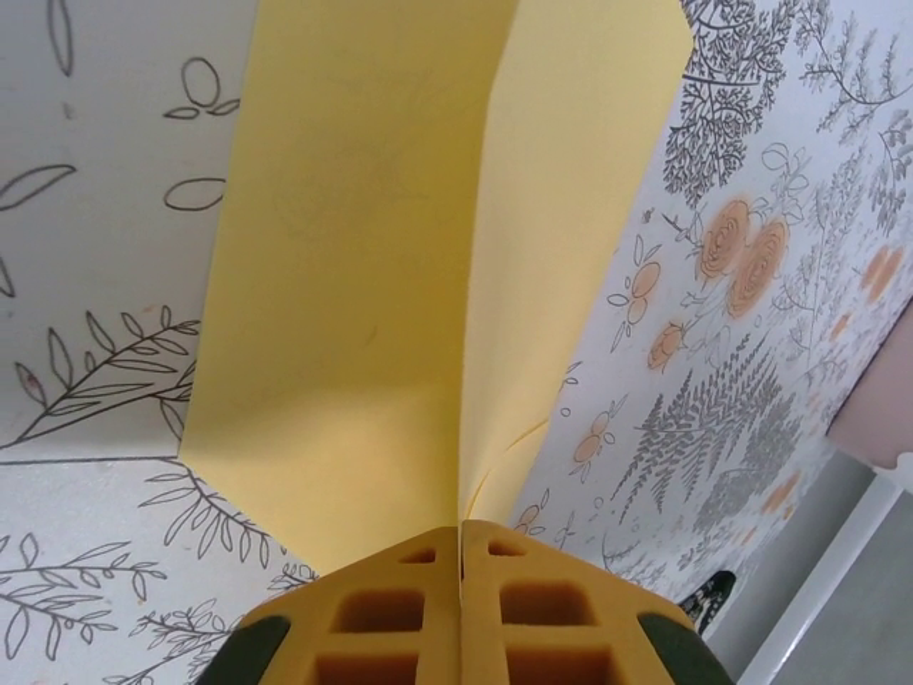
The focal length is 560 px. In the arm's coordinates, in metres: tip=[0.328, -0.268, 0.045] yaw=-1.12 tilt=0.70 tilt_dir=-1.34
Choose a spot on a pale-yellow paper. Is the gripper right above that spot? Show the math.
Pale-yellow paper: at (394, 317)
Spot straight below the gripper: (356, 445)
Error right in the image ≈ 0.011 m
Error up in the image ≈ 0.027 m
Image right, in the arm's axes = (cos(yaw), sin(yaw)) = (cos(-1.12), sin(-1.12)) = (0.436, -0.900)
Image up, in the arm's axes = (-sin(yaw), cos(yaw)) = (0.900, 0.436)
Move = error right × image right + error up × image up = 0.011 × (0.436, -0.900) + 0.027 × (0.900, 0.436) = (0.029, 0.002) m
New position = tip + move = (0.328, -0.268) + (0.029, 0.002) = (0.357, -0.266) m
Distance to move = √(0.029² + 0.002²) = 0.029 m
Lined up (within 0.02 m)? 0.029 ≥ 0.02, so no
